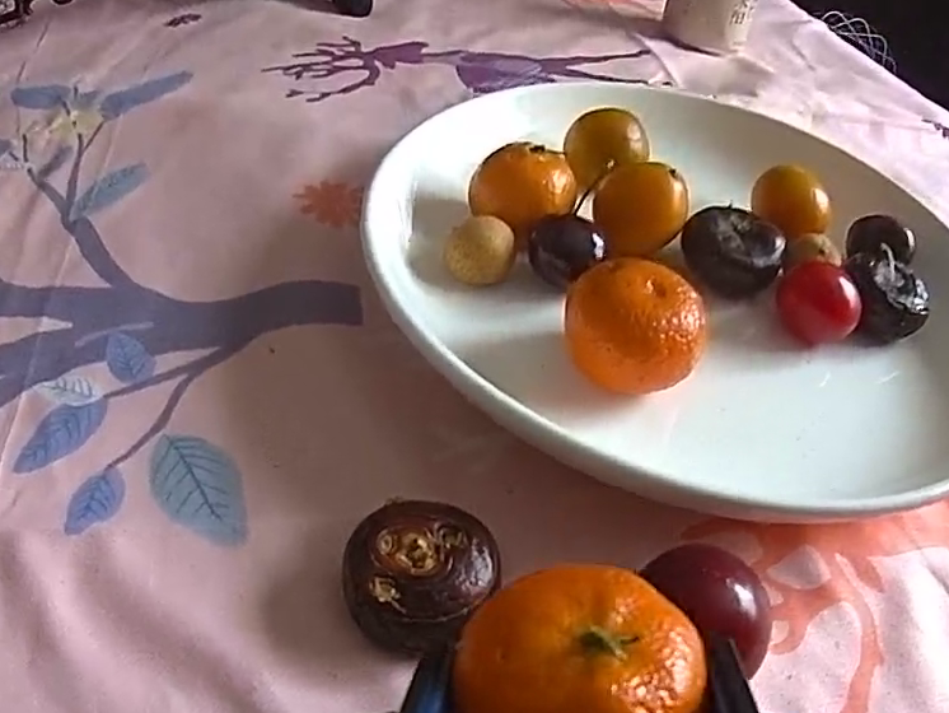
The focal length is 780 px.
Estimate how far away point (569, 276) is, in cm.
26.4
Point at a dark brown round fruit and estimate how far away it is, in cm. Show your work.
Position in the image: (416, 562)
Edge pixels: (364, 632), (463, 511)
Size in pixels = sqrt((463 - 364)^2 + (632 - 511)^2) = 156 px
True size ≈ 3.9 cm
Depth = focal length * true size / size in pixels = 780 * 3.9 / 156 = 19.5 cm
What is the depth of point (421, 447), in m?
0.230
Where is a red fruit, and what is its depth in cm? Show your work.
Position in the image: (713, 585)
Edge pixels: (675, 548), (768, 649)
Size in pixels = sqrt((768 - 675)^2 + (649 - 548)^2) = 137 px
True size ≈ 3.3 cm
Depth = focal length * true size / size in pixels = 780 * 3.3 / 137 = 18.8 cm
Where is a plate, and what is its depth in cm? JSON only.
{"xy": [776, 429], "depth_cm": 25.3}
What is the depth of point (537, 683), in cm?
10.3
